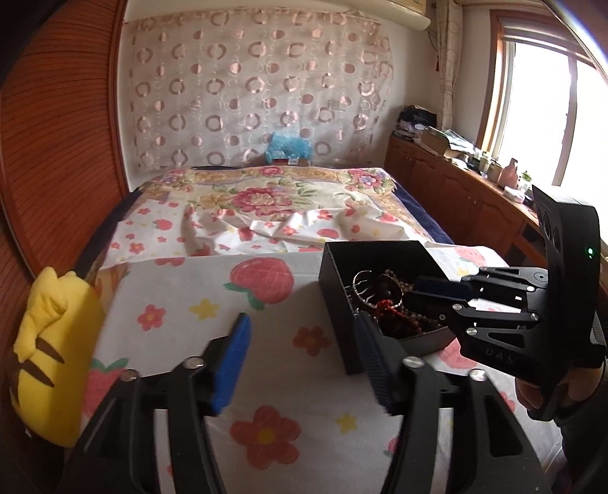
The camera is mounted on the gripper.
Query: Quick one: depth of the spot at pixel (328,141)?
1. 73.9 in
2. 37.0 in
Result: 1.
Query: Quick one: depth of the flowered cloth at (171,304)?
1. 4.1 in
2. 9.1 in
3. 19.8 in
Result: 2.
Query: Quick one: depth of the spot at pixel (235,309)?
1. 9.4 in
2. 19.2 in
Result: 1.
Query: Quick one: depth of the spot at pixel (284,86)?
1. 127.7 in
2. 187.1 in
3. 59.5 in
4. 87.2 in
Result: 3.
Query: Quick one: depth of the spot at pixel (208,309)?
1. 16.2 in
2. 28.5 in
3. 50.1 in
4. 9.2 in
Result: 4.
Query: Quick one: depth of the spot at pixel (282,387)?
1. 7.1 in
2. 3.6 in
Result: 1.
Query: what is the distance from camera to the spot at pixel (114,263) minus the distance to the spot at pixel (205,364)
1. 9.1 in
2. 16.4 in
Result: 2.
